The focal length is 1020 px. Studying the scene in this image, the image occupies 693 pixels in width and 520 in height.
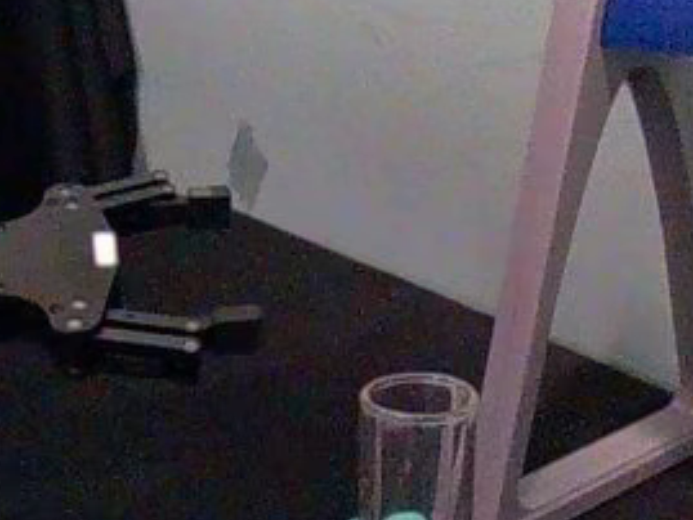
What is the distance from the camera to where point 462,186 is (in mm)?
660

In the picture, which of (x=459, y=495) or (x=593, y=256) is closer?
(x=459, y=495)

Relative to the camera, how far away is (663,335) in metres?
0.554

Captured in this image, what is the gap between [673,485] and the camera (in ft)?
1.502

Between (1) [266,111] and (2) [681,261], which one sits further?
(1) [266,111]

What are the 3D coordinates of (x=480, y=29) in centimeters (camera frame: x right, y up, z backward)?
(8.0, 13.7, -61.2)

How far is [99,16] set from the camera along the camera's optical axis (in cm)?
97.7

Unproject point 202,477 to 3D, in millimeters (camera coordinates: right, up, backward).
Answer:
(-70, -105, -487)

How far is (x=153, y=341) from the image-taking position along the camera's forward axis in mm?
367

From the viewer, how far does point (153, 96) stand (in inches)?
39.05

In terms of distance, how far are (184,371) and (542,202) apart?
0.147 meters

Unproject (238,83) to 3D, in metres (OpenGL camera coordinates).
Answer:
(-0.090, 0.147, -0.858)

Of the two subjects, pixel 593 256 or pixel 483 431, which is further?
pixel 593 256

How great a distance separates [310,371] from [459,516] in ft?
1.497

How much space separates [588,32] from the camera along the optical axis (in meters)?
0.369

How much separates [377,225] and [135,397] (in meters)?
0.249

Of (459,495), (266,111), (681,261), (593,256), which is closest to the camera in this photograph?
(459,495)

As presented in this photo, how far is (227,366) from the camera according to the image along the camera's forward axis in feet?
1.977

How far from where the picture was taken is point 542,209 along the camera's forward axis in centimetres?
38.1

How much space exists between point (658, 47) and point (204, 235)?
543mm

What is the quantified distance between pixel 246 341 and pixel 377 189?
1.209 ft

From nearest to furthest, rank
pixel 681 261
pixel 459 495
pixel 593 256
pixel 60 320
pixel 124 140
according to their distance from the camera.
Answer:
1. pixel 459 495
2. pixel 60 320
3. pixel 681 261
4. pixel 593 256
5. pixel 124 140

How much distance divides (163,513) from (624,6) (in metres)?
0.291
